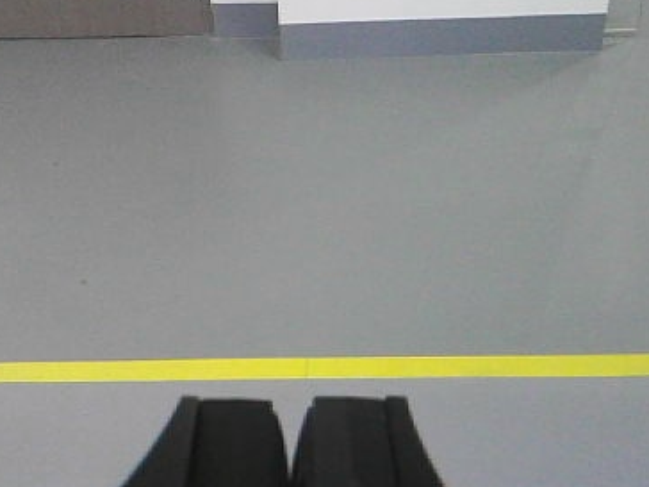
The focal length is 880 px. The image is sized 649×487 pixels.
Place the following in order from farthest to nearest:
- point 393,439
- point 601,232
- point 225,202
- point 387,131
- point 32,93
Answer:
1. point 32,93
2. point 387,131
3. point 225,202
4. point 601,232
5. point 393,439

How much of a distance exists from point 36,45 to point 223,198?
49.84 inches

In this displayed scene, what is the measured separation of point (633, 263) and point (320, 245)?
599 millimetres

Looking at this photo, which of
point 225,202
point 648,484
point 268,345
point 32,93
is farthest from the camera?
point 32,93

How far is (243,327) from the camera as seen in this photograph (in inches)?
61.32

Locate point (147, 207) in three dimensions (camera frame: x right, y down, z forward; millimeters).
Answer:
(-393, -79, 1932)

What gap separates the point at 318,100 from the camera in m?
2.375

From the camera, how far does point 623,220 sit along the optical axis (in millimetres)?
1811

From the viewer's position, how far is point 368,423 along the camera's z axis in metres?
0.110

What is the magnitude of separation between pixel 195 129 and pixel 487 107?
0.756 metres

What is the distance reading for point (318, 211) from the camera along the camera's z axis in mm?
1888

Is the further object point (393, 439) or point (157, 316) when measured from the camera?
point (157, 316)

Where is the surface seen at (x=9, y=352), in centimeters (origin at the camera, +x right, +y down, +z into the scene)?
(-55.0, 19.0, 152.6)

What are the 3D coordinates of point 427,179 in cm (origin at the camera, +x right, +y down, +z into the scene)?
(22.9, -14.4, 198.3)

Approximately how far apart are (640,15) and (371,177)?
1.237 meters

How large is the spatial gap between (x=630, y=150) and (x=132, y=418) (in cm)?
131.1

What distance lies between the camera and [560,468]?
125.7 centimetres

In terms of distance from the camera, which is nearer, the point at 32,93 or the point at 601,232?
the point at 601,232

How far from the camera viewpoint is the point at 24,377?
4.811 ft

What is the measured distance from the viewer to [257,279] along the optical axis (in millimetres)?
1681

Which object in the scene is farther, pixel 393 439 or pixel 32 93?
pixel 32 93

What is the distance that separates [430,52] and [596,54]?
469 millimetres

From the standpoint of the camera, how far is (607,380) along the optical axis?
1.406 m
